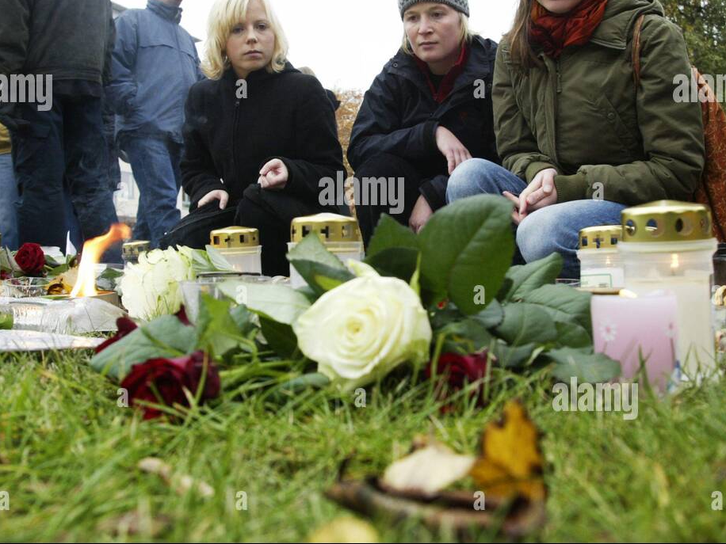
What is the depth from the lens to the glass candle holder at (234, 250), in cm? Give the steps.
Edge pixels: (208, 246), (261, 246)
Physical size across the view ≈ 14.4 cm
Size in pixels = 261 - 208 = 53 px
Focal length ≈ 830 px
Distance = focal length × physical size / size in pixels = 830 × 14.4 / 53 = 225.5 cm
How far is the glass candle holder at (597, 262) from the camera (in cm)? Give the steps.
Edge pixels: (600, 225), (600, 291)
Physical size across the view ≈ 15.4 cm
Size in pixels = 291 - 225 = 66 px
Distance = focal length × physical size / size in pixels = 830 × 15.4 / 66 = 193.7 cm
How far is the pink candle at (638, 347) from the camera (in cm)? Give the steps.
Edge pixels: (659, 292), (659, 391)
Physical size across the view ≈ 16.1 cm
Size in pixels = 391 - 292 = 99 px
Distance = focal length × physical size / size in pixels = 830 × 16.1 / 99 = 135.0 cm
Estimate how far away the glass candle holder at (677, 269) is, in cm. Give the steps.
Edge pixels: (684, 202), (682, 378)
Physical size across the view ≈ 30.5 cm
Size in pixels = √((684 - 682)² + (378 - 202)²) = 176 px
Distance = focal length × physical size / size in pixels = 830 × 30.5 / 176 = 143.8 cm
